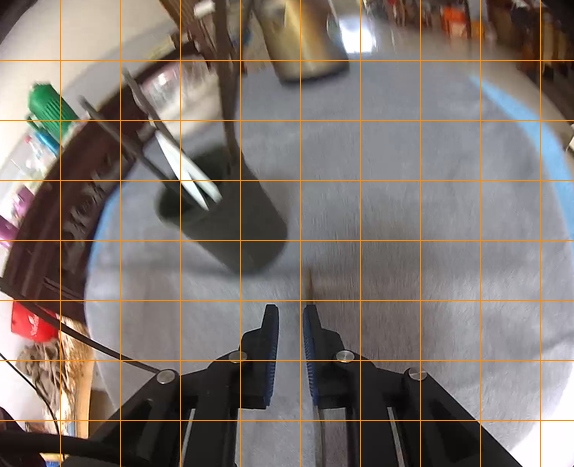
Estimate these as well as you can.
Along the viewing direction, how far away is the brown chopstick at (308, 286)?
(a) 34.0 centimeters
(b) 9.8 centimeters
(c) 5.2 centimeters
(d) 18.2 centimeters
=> d
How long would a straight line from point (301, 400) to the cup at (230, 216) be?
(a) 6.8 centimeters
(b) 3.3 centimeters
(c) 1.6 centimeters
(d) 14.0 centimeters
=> d
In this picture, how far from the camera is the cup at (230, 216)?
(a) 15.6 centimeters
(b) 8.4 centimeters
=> a
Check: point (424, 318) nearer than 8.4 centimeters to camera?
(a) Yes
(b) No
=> b
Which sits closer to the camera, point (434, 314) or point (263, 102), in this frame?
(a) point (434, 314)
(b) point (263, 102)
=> a
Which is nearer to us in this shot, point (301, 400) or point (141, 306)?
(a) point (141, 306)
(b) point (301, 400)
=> b
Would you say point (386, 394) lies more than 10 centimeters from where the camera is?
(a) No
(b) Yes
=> a
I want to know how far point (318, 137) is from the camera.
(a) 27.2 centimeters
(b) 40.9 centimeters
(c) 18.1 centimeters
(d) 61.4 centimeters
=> a
